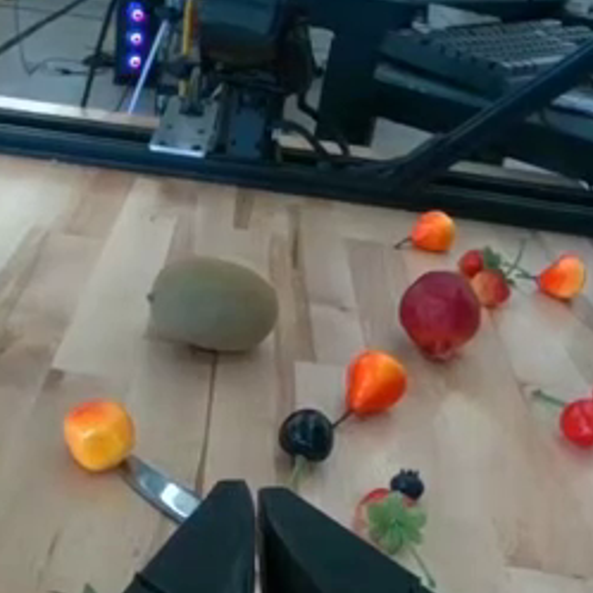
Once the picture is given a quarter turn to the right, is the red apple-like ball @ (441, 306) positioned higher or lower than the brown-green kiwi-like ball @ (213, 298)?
lower
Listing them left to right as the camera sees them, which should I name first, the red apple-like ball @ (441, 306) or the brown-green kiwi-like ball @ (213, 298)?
the brown-green kiwi-like ball
